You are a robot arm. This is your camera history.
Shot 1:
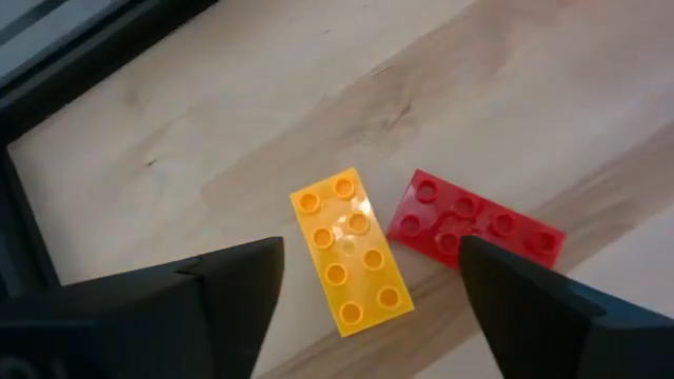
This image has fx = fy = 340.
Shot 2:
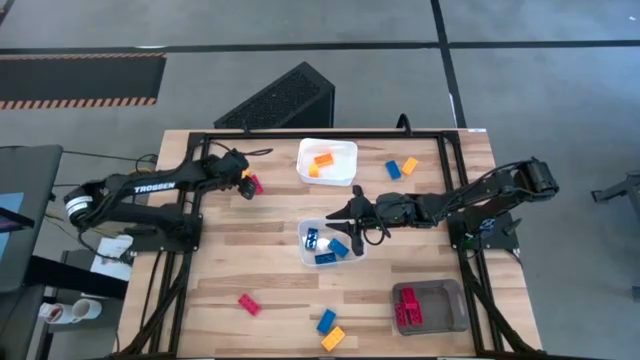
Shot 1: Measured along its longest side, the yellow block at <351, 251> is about 6.6 cm.
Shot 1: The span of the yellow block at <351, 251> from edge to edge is 3.2 cm.
